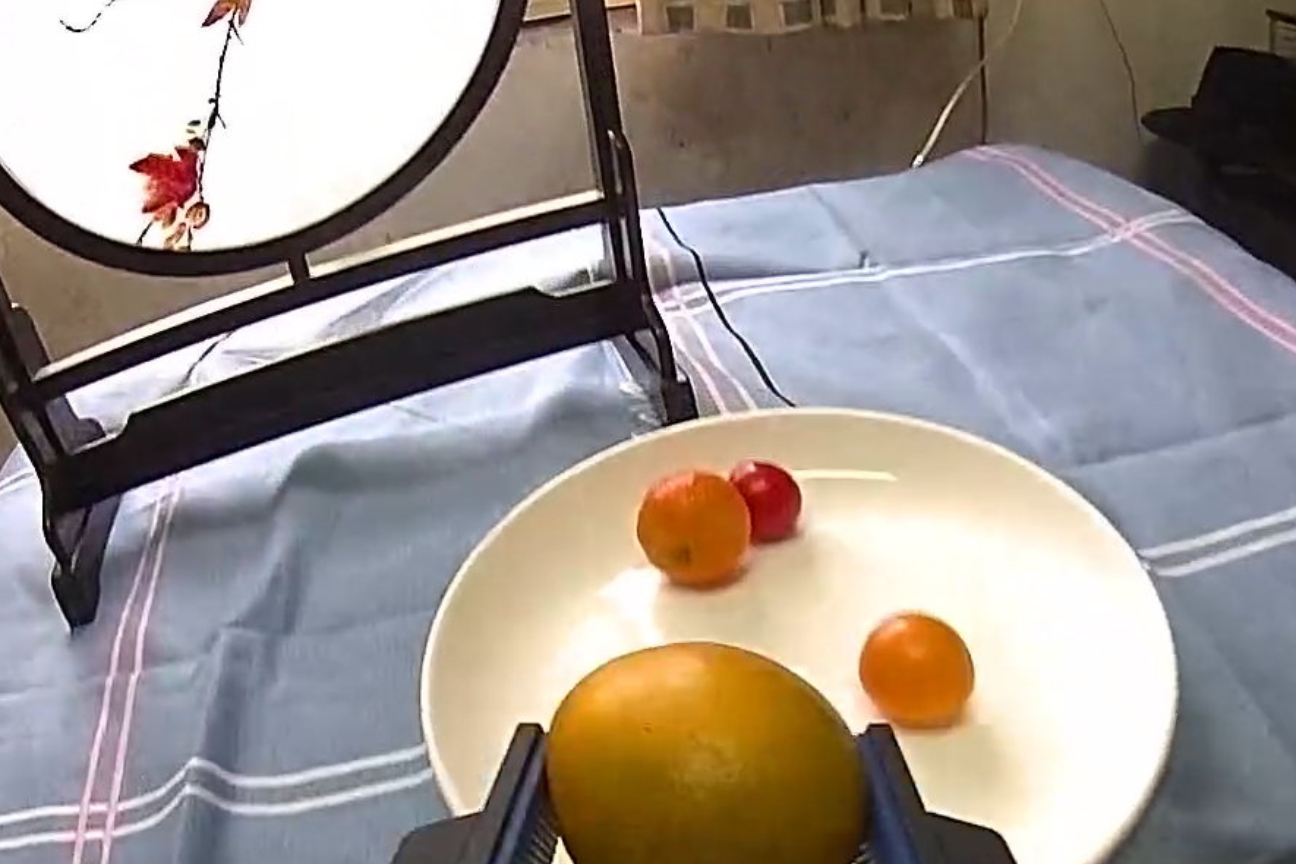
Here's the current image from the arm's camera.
Operator: Considering only horizontal position, should the white plate at <920, 513> be moved right or left to be centred in the frame?
Robot: left
Operator: To reach the black stand at <91, 467>, which is stationary, would the smaller orange at <913, 659> move closer to the camera or farther from the camera?
Robot: farther
Operator: right or left: where does the blue striped cloth at <188, 771> have to go to get to the smaller orange at <913, 659>?
Robot: right
Operator: Is the 6.6 centimeters opening of the gripper too small for the smaller orange at <913, 659>? Reply YES or NO.
Robot: NO.
Operator: quick one: in the image, would the smaller orange at <913, 659> go down or up to get to the white plate at <920, 513>?
Robot: up
Operator: Keeping the smaller orange at <913, 659> where it is, which way must the black stand at <91, 467> be moved to reach it, right or left?
Robot: right
Operator: Up or down in the image: which way must the smaller orange at <913, 659> move to reach the black stand at <91, 467>?
Robot: up
Operator: To place the blue striped cloth at <188, 771> at the white plate at <920, 513>, would a person move it down or up in the picture?
Robot: up
